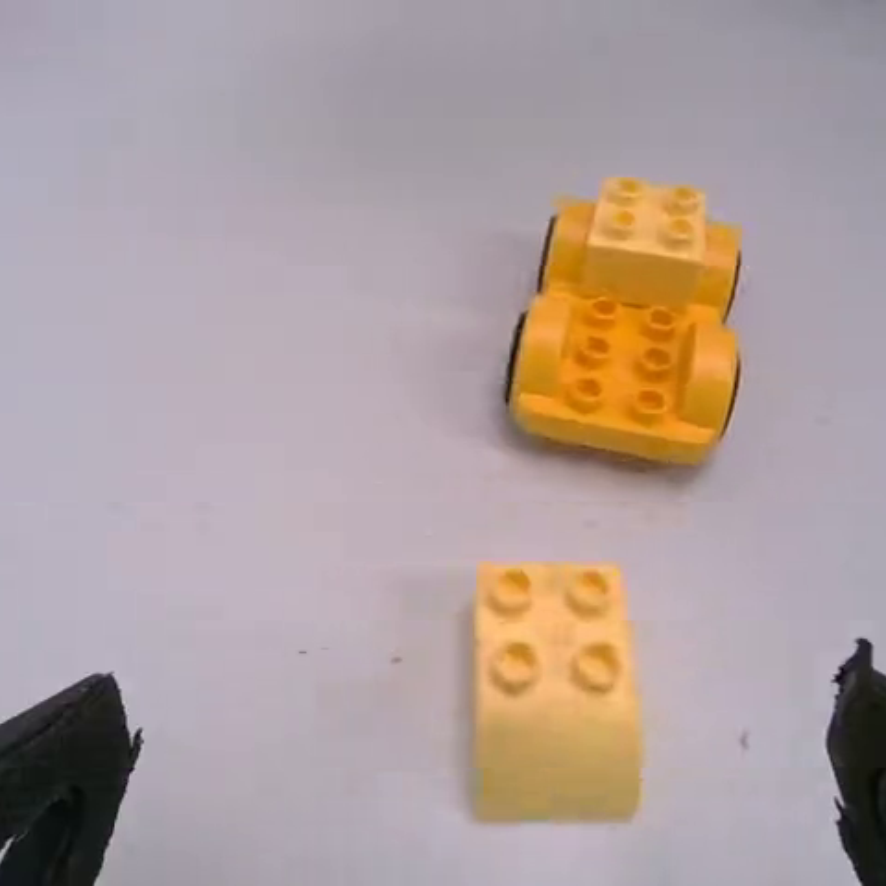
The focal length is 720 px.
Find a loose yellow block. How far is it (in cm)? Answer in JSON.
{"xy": [554, 693], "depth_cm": 14.5}
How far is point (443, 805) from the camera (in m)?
0.150
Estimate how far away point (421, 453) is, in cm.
20.6
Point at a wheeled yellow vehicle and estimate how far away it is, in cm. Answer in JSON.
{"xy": [632, 331], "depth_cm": 20.4}
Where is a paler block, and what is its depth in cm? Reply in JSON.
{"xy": [646, 250], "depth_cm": 20.0}
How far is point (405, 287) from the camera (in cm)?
24.9
